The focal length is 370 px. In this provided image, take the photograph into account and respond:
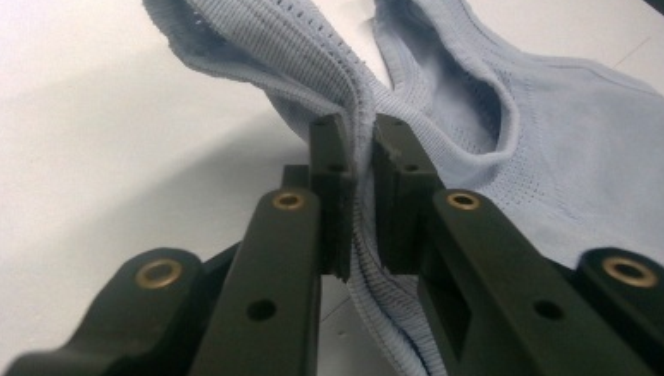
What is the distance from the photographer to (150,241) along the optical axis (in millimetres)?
145

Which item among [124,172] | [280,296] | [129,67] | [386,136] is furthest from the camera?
[129,67]

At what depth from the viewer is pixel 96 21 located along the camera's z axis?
18.6cm

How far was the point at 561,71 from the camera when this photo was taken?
0.26 meters

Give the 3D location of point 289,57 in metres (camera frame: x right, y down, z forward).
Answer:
(-0.013, -0.039, 0.109)

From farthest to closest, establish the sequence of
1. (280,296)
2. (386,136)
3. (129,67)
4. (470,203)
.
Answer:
(129,67), (386,136), (470,203), (280,296)

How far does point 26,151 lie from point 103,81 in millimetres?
46

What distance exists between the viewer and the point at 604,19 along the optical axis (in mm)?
333

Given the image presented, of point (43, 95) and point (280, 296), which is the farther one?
point (43, 95)

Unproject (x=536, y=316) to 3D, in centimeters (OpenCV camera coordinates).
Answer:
(2.9, 1.8, 5.2)

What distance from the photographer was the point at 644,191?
8.89 inches

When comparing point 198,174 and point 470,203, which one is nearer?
point 470,203

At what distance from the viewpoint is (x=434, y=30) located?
0.23m

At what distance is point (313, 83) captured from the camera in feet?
0.38

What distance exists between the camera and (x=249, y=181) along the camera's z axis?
0.17 meters

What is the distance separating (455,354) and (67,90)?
0.19 metres

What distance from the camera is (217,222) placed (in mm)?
156

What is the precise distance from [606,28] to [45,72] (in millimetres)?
416

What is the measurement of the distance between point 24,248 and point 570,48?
36.8 cm

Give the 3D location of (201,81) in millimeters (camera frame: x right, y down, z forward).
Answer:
(-66, -54, 187)

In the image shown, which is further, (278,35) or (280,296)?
(278,35)

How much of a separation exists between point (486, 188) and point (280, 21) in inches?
5.68
